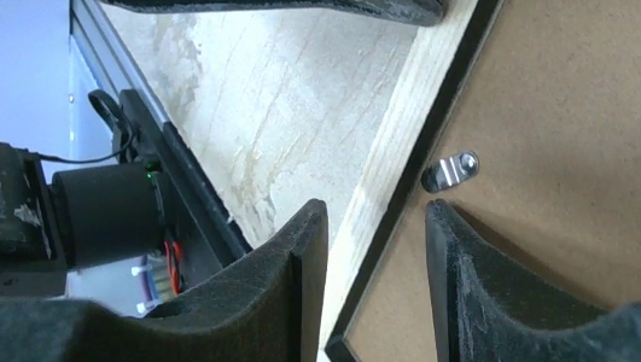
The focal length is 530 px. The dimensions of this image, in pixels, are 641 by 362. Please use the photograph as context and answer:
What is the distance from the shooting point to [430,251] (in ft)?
0.435

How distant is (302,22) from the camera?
214 mm

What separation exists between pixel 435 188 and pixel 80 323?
0.124 meters

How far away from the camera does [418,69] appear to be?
0.137 meters

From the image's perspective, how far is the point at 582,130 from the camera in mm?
110

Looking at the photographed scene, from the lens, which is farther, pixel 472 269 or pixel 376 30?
pixel 376 30

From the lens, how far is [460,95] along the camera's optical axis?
0.451 ft

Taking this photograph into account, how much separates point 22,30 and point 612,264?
58.4cm

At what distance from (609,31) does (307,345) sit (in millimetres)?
89

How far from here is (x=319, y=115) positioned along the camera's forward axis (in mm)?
214

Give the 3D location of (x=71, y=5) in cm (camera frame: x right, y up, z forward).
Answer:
(-24.7, 17.7, 54.8)

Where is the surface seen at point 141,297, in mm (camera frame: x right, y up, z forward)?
(-143, -94, 450)

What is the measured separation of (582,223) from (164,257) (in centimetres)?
30.6

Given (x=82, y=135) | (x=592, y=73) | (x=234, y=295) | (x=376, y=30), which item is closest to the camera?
(x=234, y=295)

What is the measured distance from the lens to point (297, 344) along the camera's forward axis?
0.096 m

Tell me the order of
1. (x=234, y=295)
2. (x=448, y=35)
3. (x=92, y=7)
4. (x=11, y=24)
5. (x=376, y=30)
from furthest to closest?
(x=11, y=24)
(x=92, y=7)
(x=376, y=30)
(x=448, y=35)
(x=234, y=295)

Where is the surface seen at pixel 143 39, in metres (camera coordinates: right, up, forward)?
(-0.127, 0.103, 0.392)

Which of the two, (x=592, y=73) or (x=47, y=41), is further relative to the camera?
(x=47, y=41)

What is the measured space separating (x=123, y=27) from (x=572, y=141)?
39.4 centimetres

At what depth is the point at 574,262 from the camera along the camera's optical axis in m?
0.117

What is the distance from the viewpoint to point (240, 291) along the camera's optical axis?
8.5cm

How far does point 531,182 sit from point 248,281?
0.074m

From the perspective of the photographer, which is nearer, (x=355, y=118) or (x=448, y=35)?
(x=448, y=35)
